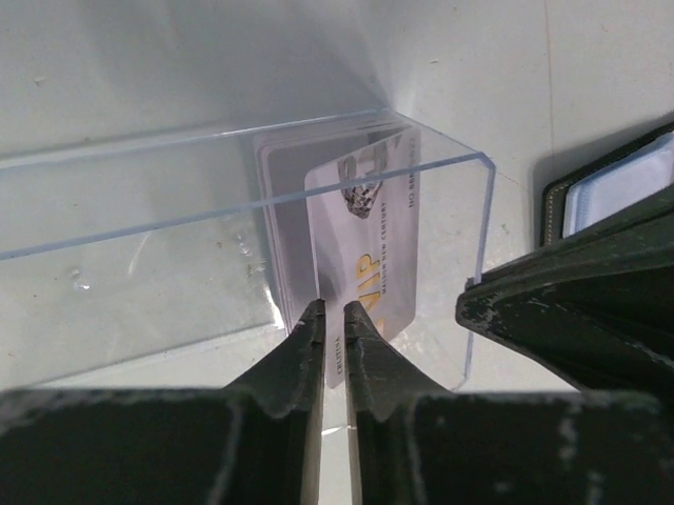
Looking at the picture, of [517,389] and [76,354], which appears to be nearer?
[76,354]

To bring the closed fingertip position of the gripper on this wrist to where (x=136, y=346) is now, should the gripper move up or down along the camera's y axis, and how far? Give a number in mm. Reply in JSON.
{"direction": "down", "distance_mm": 20}

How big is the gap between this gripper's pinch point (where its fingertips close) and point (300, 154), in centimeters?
5.8

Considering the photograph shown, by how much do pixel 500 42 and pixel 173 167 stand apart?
0.13 meters

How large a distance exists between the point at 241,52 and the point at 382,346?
10.6 centimetres

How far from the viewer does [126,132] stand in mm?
148

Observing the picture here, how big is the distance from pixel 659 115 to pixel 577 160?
0.05 m

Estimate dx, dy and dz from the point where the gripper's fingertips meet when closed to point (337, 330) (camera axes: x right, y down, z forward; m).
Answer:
(0.000, 0.007, 0.005)

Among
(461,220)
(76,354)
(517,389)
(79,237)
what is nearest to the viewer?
(79,237)

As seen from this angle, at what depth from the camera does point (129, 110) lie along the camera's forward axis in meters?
0.14

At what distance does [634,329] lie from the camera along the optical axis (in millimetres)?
114

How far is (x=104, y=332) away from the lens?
0.592 ft

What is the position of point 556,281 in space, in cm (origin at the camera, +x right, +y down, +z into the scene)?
(5.9, 0.8, 12.0)

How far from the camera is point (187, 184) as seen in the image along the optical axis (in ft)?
0.53

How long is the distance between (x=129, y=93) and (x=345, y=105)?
0.07m

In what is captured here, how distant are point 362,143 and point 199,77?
0.06m

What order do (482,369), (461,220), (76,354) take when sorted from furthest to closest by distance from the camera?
(482,369) → (461,220) → (76,354)

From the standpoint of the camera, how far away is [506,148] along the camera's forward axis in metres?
0.20

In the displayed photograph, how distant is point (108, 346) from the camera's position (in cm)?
18.4

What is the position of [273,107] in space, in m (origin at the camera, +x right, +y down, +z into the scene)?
(-0.022, -0.051, 0.159)

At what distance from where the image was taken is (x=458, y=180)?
0.20 meters

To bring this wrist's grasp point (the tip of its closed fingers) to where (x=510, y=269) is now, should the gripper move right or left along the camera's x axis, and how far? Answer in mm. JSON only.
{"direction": "right", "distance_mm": 53}

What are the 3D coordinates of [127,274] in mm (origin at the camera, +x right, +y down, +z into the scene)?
(-79, 8, 171)

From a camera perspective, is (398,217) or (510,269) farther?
(398,217)

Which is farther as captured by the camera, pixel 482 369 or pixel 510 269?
pixel 482 369

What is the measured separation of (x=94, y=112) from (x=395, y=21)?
0.10 meters

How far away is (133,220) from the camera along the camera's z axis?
0.16 metres
